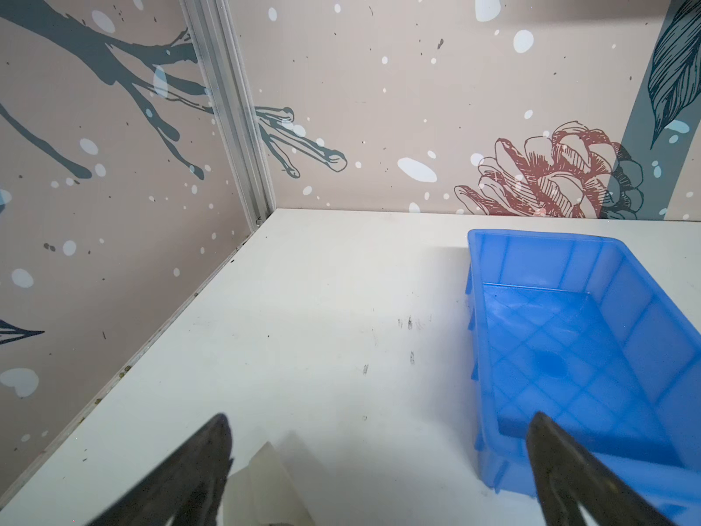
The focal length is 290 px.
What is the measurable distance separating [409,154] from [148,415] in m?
0.415

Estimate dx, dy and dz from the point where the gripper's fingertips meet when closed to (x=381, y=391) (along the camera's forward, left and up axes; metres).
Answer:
(0.131, -0.017, -0.043)

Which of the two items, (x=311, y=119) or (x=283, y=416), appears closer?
(x=283, y=416)

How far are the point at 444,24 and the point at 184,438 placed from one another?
47.9cm

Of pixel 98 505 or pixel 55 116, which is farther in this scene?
pixel 55 116

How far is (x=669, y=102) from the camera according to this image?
0.339m

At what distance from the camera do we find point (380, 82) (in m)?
0.407

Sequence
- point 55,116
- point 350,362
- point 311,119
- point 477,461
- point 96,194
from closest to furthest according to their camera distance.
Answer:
point 477,461, point 350,362, point 55,116, point 96,194, point 311,119

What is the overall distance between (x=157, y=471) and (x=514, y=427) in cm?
20.0

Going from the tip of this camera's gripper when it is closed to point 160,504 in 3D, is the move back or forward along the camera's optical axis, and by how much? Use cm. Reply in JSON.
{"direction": "back", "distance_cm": 2.5}

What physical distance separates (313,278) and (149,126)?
0.804 ft

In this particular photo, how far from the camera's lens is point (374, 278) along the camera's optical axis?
0.335 metres

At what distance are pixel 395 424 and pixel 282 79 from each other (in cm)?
44.1

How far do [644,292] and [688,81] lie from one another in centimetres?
32.9

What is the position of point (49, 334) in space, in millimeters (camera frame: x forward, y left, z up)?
(279, 257, -57)

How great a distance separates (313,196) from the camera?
521 millimetres

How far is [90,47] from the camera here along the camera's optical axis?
29.1cm

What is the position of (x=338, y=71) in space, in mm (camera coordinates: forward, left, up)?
(412, 15, 252)

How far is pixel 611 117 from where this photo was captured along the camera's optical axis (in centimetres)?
36.1

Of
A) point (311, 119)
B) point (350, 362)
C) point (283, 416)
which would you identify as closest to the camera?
point (283, 416)

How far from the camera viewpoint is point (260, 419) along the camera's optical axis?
0.729 feet

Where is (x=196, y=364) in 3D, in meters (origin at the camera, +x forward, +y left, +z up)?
(0.269, 0.131, -0.082)

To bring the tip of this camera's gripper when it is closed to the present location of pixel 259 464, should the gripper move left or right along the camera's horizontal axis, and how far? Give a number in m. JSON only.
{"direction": "left", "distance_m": 0.058}

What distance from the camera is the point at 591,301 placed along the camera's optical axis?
264mm

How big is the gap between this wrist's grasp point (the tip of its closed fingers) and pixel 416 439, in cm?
12.4

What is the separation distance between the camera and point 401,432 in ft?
0.660

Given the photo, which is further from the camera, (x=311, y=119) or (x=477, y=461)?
(x=311, y=119)
